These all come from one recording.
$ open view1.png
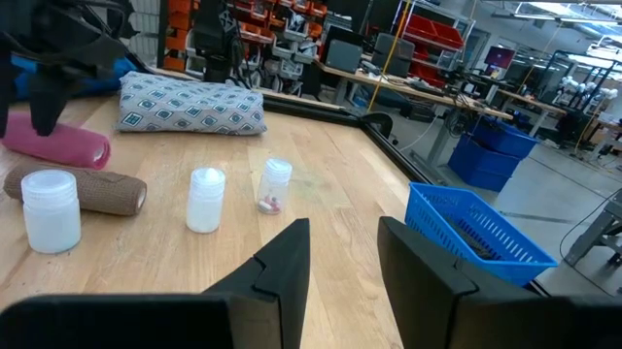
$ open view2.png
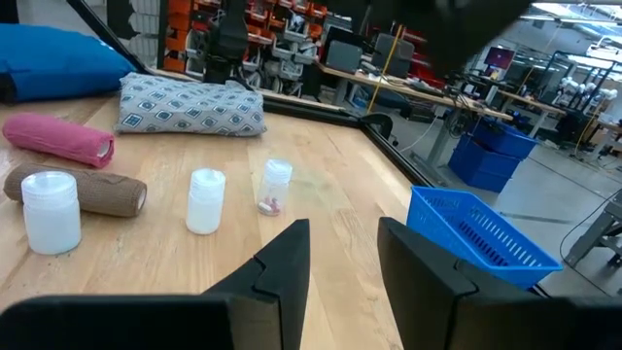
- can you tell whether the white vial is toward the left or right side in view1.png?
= left
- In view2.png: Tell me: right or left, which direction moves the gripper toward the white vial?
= left
